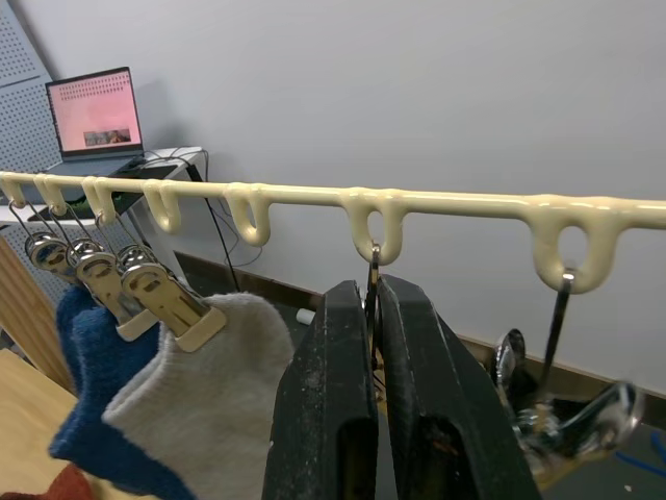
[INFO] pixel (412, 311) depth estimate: 8.1 centimetres.
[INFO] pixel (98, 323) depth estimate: 16.8 centimetres.
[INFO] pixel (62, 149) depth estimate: 120.9 centimetres.
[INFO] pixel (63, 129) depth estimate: 119.0 centimetres.
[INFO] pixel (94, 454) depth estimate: 17.6 centimetres.
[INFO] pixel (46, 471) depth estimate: 33.2 centimetres.
